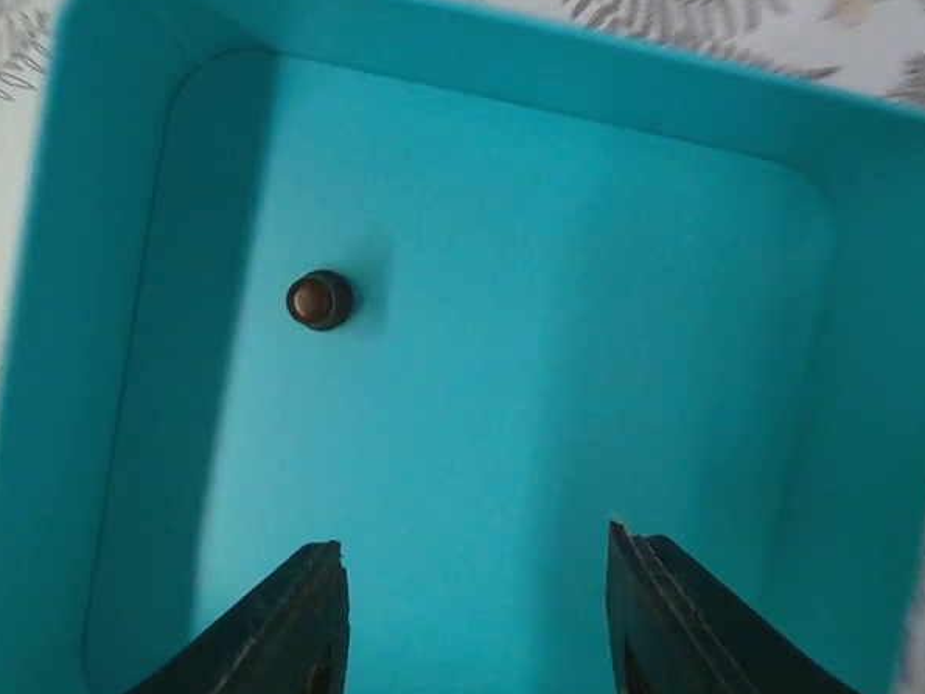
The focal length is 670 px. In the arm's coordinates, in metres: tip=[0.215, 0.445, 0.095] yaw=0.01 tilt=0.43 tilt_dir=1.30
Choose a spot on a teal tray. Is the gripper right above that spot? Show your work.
Teal tray: at (652, 237)
Going straight down, the gripper lands at: (456, 455)
Error right in the image ≈ 0.054 m
Error up in the image ≈ 0.058 m
Image right, in the arm's axes = (cos(yaw), sin(yaw)) = (cos(0.01), sin(0.01)) = (1.000, 0.010)
Image up, in the arm's axes = (-sin(yaw), cos(yaw)) = (-0.010, 1.000)
Move = error right * image right + error up * image up = 0.054 * (1.000, 0.010) + 0.058 * (-0.010, 1.000) = (0.053, 0.059) m
New position = tip + move = (0.215, 0.445) + (0.053, 0.059) = (0.268, 0.504) m
Distance to move = sqrt(0.053^2 + 0.059^2) = 0.079 m
Lined up (within 0.02 m)? 0.079 >= 0.02, so no
